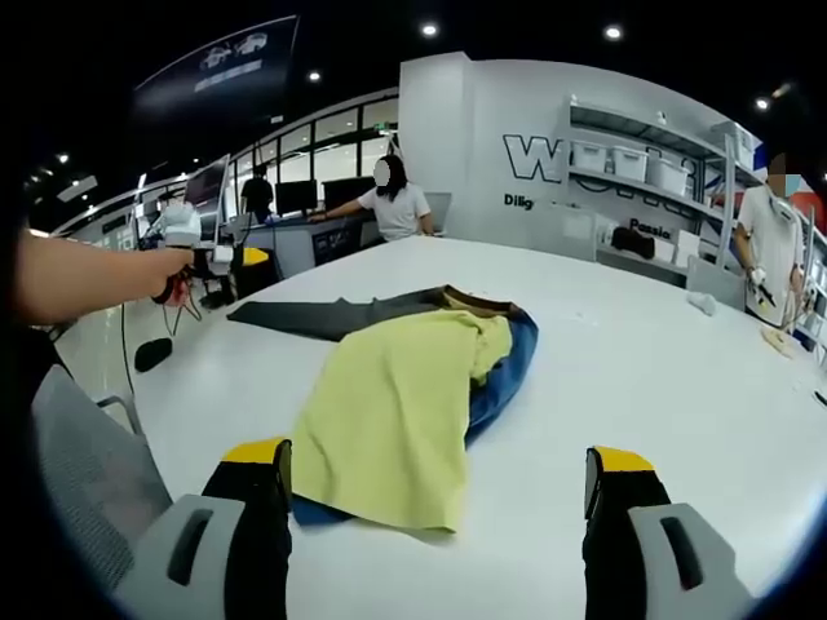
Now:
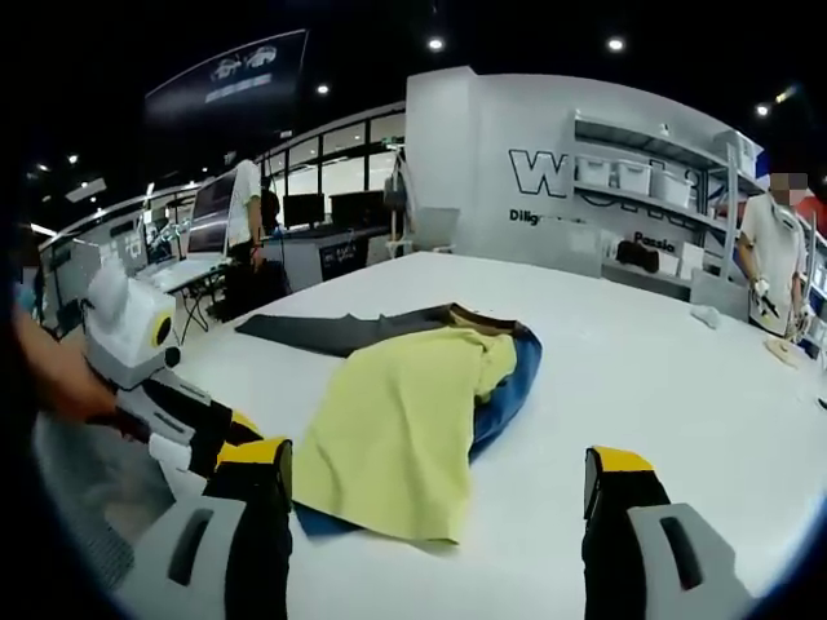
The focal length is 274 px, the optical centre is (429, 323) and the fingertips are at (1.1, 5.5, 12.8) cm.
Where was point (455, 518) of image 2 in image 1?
[451, 505]
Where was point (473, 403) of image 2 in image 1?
[469, 386]
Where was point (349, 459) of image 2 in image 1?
[342, 444]
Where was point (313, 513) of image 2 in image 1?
[306, 503]
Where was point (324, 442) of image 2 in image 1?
[317, 428]
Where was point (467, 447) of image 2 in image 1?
[463, 431]
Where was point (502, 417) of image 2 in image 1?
[498, 400]
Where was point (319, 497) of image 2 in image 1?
[312, 485]
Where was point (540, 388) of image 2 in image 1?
[536, 370]
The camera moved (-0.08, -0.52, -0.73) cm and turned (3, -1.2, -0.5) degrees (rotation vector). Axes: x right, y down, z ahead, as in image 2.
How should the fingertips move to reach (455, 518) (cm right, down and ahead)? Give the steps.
Match in image 1: (451, 505)
Lens distortion: too large to triangulate
Depth by eye ~ 16.7 cm
Right of the camera ~ 1.9 cm
Down from the camera ~ 14.6 cm
From the fingertips = (right, down, depth) - fingertips = (1.9, 14.6, 16.7) - (1.1, 5.5, 12.8) = (0.8, 9.1, 3.9) cm
Is that point where the fingertips would close? no
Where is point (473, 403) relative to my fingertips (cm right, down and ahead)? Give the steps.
Match in image 1: (469, 386)
Lens distortion: small
Corrected for the turn = (469, 386) rotated by (-3, 1.2, 0.5) degrees = (475, 402)
Shift in x = 475 - 473 = 2 px, too small to triangulate
Depth by eye ~ 28.4 cm
Right of the camera ~ 4.7 cm
Down from the camera ~ 8.6 cm
From the fingertips = (right, down, depth) - fingertips = (4.7, 8.6, 28.4) - (1.1, 5.5, 12.8) = (3.6, 3.1, 15.6) cm
Is that point where the fingertips would close? no
